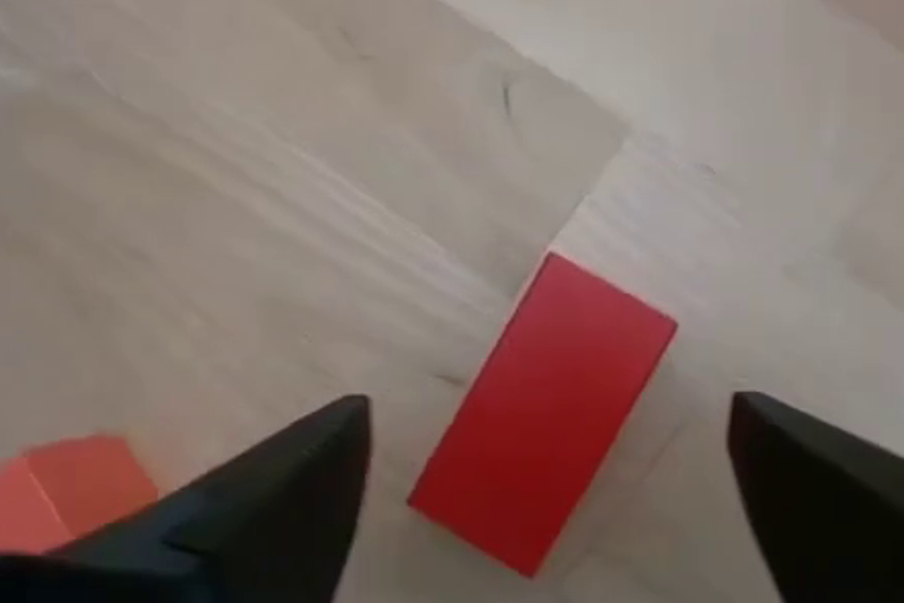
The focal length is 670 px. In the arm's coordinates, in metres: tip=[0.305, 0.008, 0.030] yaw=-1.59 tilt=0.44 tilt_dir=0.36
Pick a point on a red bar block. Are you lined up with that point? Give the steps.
Red bar block: at (72, 485)
Going straight down, the gripper lands at: (563, 405)
Error right in the picture ≈ -0.101 m
Error up in the picture ≈ -0.017 m
Picture right, in the arm's axes = (cos(yaw), sin(yaw)) = (cos(-1.59), sin(-1.59)) = (-0.019, -1.000)
Picture up, in the arm's axes = (-sin(yaw), cos(yaw)) = (1.000, -0.019)
Move = error right * picture right + error up * picture up = -0.101 * (-0.019, -1.000) + (-0.017) * (1.000, -0.019) = (-0.015, 0.101) m
New position = tip + move = (0.305, 0.008) + (-0.015, 0.101) = (0.290, 0.109) m
Length of the move = sqrt((-0.015)^2 + 0.101^2) = 0.102 m
Lined up (within 0.02 m)? 0.102 >= 0.02, so no
